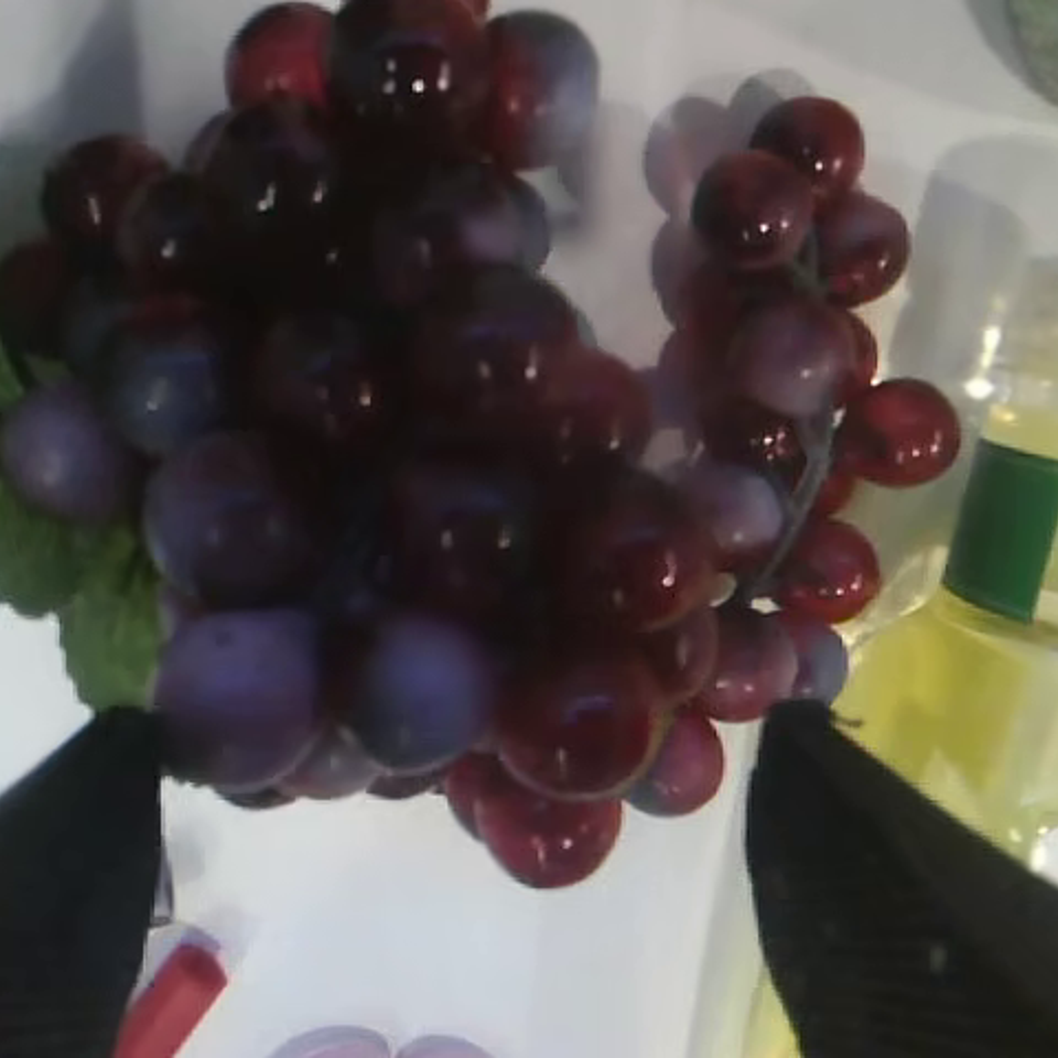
If the camera image is displayed rotated a half-turn, which side, left or right, would the grape at (239, 673) be on relative to the bottle at (997, 695)?
=> right
Which direction of camera yaw, right or left, would bring the grape at (239, 673) closer to the middle of the image?
=> left
Suppose a cable pulls the grape at (239, 673) and the bottle at (997, 695) toward the lens at the same speed. Does the bottle at (997, 695) arrive first?
=> no
For the bottle at (997, 695) and the grape at (239, 673) to be equally far from the camera by moving only the bottle at (997, 695), should the bottle at (997, 695) go away from the camera or toward the camera?
=> toward the camera
